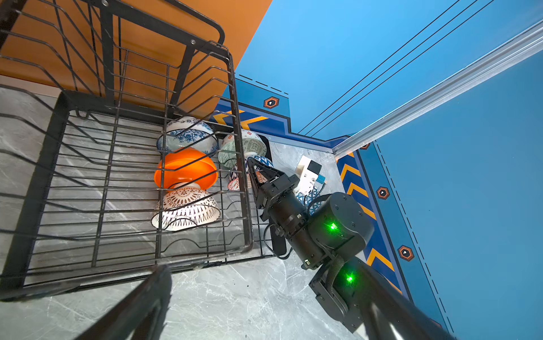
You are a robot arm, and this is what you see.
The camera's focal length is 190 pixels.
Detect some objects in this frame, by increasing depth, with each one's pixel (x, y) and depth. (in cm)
1. white patterned bowl: [185, 122]; 35.2 cm
2. orange bowl: [197, 169]; 36.0 cm
3. blue and white bowl: [175, 140]; 38.0 cm
4. white patterned bowl: [178, 214]; 38.1 cm
5. white patterned bowl: [252, 142]; 43.3 cm

